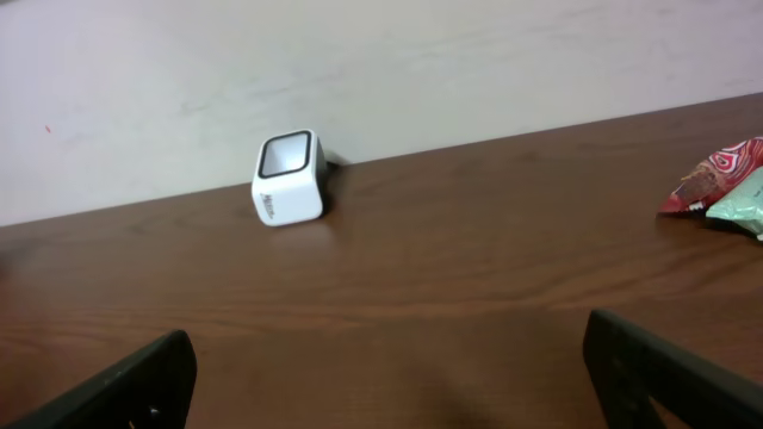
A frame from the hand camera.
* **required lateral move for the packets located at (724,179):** Right.
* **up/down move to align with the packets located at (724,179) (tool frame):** Down: 0.04 metres.
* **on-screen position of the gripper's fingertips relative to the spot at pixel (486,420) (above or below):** Above.
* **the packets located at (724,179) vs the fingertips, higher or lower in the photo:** Higher.
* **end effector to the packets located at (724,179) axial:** 0.24 metres.
